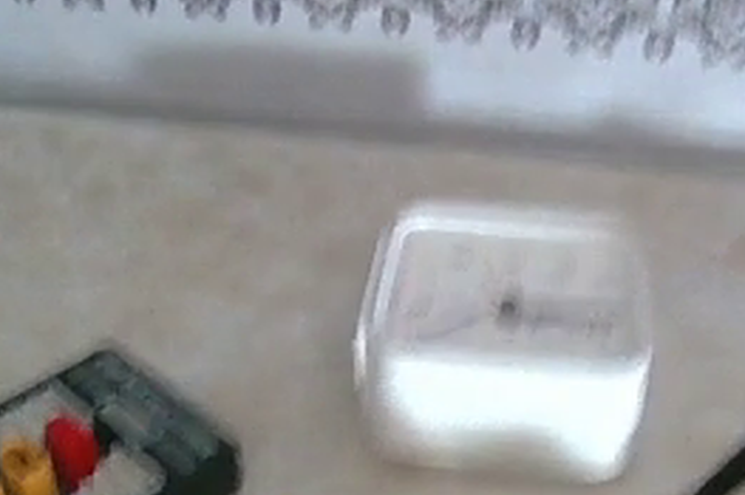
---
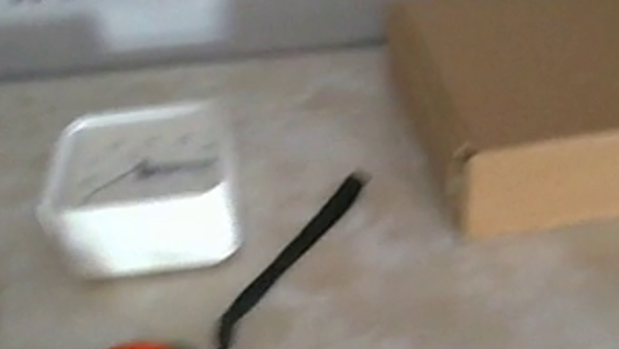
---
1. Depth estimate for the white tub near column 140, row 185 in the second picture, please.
39.0 cm
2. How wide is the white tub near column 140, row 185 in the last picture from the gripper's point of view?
9.1 cm
